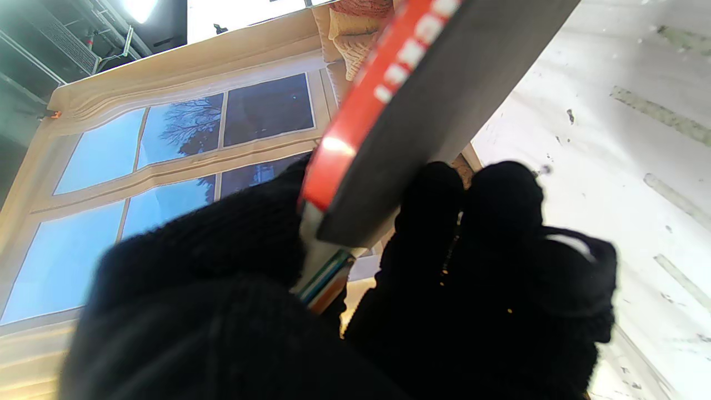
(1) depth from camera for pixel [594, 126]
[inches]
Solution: Around 9.0 in.
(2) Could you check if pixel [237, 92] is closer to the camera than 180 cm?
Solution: Yep.
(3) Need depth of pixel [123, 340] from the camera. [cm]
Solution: Around 4.9 cm.
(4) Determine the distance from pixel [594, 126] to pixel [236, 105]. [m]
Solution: Around 0.742 m.
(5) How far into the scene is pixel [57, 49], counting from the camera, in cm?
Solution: Around 239.9 cm.
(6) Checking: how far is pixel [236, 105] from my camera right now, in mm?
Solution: Around 764 mm.
